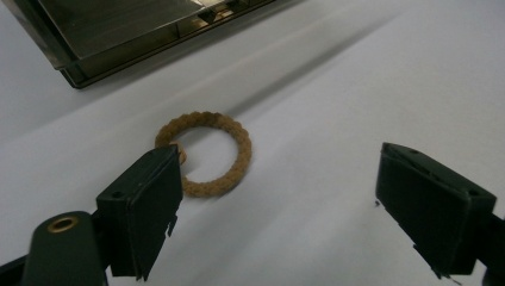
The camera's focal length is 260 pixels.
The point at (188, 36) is 0 centimeters above the tabletop.
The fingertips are 4 centimeters off the tabletop.
